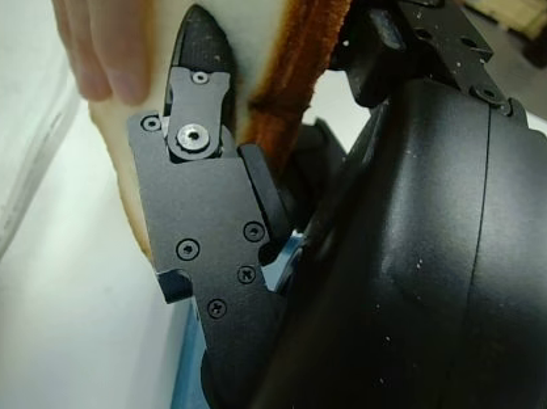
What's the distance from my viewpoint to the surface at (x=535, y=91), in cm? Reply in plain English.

Looks like 269.5cm.

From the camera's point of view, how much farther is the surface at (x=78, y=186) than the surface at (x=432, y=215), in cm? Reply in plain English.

by 17.2cm

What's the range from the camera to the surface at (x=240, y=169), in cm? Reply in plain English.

About 7.8cm.

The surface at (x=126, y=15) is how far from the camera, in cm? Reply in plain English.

The surface at (x=126, y=15) sits about 10.1cm away.

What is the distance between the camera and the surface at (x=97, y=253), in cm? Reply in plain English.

21.9cm from the camera.

